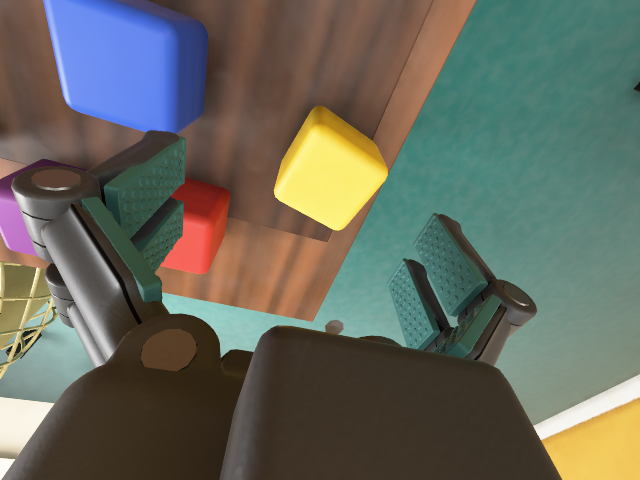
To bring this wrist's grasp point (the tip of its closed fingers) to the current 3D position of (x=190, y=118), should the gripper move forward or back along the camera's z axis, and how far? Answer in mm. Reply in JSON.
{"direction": "forward", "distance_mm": 61}

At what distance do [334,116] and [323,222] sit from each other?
82mm

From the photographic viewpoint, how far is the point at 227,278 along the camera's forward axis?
0.345 metres

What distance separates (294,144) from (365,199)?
70 mm

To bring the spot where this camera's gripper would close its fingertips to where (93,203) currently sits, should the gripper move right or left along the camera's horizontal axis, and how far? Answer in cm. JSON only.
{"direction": "left", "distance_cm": 4.7}

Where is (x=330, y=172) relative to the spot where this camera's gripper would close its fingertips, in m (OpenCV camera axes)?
(0.014, -0.038, 0.055)

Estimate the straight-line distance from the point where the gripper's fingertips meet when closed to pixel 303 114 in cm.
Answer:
12.6

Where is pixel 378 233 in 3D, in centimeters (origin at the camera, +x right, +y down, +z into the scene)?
(25.8, -2.9, 122.2)

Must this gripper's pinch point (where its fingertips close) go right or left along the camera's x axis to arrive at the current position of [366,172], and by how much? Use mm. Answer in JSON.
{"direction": "right", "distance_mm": 39}

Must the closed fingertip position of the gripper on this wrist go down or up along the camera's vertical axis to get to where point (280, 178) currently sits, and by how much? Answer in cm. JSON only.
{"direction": "up", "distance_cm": 3.6}

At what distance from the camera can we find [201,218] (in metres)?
0.219

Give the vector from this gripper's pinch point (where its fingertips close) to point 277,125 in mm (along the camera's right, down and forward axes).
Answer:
(-27, -85, 91)

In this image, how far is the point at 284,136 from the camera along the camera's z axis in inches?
9.13

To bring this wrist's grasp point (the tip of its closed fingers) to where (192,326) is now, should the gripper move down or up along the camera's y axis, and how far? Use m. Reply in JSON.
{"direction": "down", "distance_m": 0.024}

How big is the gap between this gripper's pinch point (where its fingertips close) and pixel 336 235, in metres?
0.171

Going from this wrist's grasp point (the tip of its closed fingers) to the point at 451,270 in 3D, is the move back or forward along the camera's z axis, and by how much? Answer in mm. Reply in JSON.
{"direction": "back", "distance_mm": 24}

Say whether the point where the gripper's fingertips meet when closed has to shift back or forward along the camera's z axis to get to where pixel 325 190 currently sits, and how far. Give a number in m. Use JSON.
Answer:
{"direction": "forward", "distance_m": 0.064}

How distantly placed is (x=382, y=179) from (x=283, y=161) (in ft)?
0.278

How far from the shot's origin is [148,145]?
9.5cm

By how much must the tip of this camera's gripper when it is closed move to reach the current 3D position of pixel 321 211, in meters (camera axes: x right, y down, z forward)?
(0.008, -0.014, 0.075)
